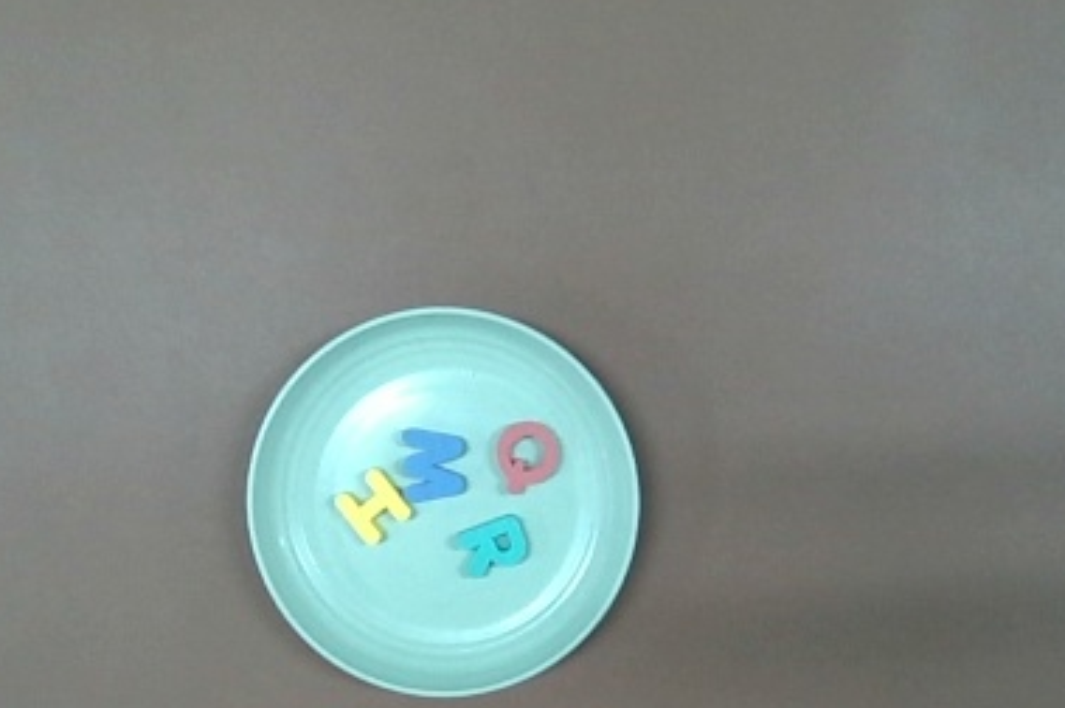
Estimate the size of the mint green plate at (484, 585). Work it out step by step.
True span ≈ 19.9 cm
Opposite edges: (248, 502), (639, 502)
Span in pixels = 639 - 248 = 391 px
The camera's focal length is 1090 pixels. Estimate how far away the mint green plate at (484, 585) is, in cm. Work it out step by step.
Depth = focal length × true span / span in pixels = 1090 × 19.9 / 391 = 55.5 cm
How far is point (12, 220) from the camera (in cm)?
56.2
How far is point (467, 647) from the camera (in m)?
0.58
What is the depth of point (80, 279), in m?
0.56
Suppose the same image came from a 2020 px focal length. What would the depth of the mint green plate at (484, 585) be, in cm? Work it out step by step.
Depth = focal length × true span / span in pixels = 2020 × 19.9 / 391 = 102.8 cm
